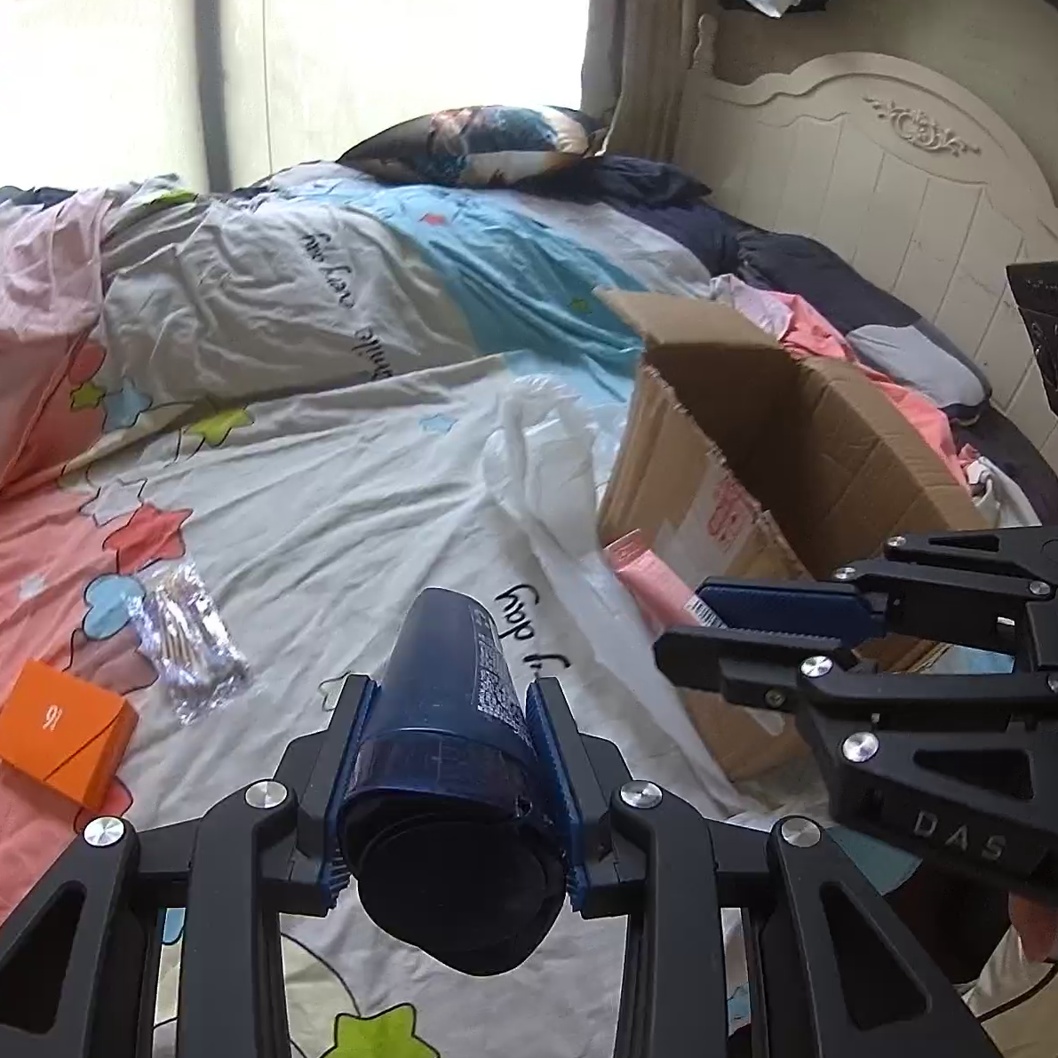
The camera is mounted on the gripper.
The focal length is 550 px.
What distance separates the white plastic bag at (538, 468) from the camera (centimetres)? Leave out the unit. 40.1
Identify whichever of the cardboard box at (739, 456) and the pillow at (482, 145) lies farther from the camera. pillow
